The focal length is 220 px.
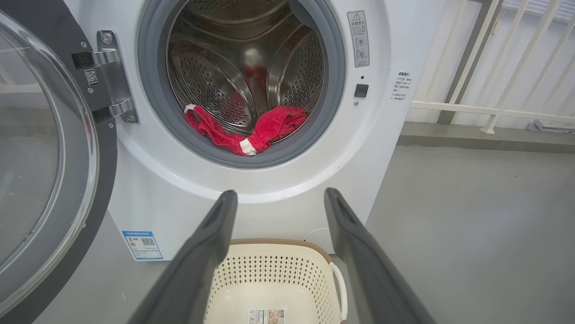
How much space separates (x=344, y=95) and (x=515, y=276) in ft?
2.662

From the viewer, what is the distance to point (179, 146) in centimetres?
41.1

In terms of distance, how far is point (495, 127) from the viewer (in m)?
1.377

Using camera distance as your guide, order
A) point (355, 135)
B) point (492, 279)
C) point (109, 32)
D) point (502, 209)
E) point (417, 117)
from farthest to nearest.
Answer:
point (417, 117) > point (502, 209) > point (492, 279) > point (355, 135) > point (109, 32)

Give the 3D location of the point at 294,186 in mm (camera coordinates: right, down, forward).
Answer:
(15, 31, 495)

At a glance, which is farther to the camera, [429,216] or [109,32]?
[429,216]

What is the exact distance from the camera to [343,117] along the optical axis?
407 millimetres

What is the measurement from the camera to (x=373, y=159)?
17.57 inches

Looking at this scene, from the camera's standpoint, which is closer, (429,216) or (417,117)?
(429,216)

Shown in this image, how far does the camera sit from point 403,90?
0.370 m

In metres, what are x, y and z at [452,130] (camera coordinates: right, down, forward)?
(1.031, -0.266, 1.349)

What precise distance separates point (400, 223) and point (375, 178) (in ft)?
1.371

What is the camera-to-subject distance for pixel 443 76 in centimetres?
121.6

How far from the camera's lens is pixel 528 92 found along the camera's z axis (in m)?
1.238

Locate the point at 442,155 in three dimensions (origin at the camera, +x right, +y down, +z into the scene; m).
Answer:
(0.921, -0.108, 1.292)

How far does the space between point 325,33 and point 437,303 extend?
679mm

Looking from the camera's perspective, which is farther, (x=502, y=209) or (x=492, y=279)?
(x=502, y=209)

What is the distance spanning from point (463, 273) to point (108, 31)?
3.241 ft

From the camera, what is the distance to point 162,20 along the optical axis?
29.2cm

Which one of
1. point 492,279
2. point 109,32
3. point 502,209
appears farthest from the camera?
point 502,209

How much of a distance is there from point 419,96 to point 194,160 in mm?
1326

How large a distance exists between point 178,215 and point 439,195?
1.021 m

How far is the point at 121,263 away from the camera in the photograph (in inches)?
20.52
